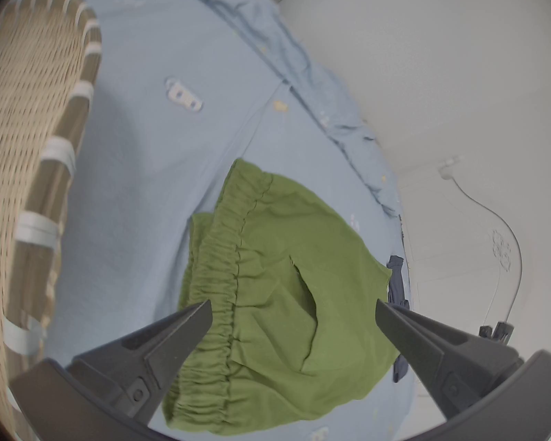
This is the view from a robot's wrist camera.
Q1. Straight-line distance, the surface at column 255, row 145 to the surface at column 186, row 113 in cm? No need to be exact.
A1. 9 cm

Q2. How far does the surface at column 221, row 171 lie from the point of view of this shot in cm? No need to be exact.
A2. 17 cm

Q3. The surface at column 187, row 68 and the surface at column 148, row 198: which is further from the camera?
A3. the surface at column 187, row 68

